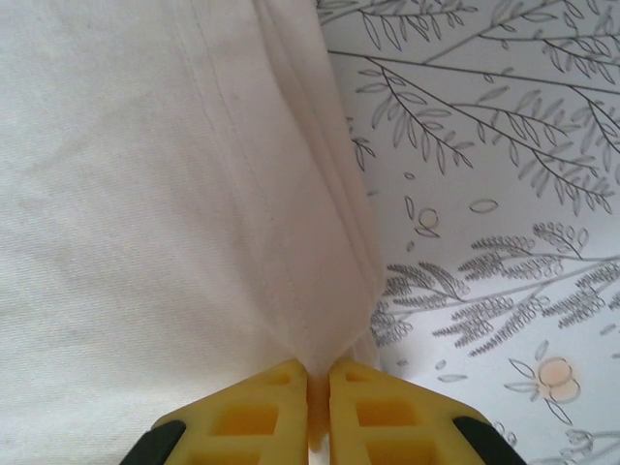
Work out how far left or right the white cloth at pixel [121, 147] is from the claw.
From here, 48 millimeters to the left.
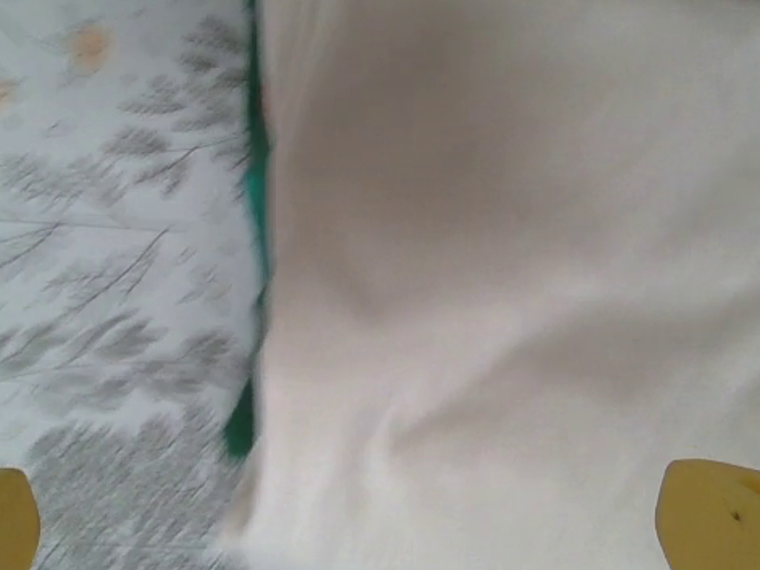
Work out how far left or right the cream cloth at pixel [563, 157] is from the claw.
From here, 69 millimeters to the right.
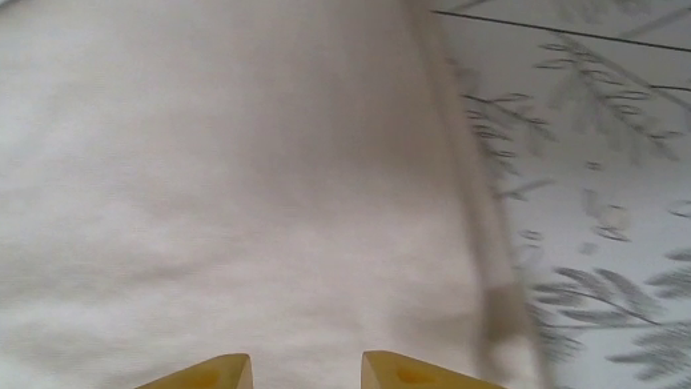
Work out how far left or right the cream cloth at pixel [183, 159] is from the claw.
From here, 35 millimeters to the left.
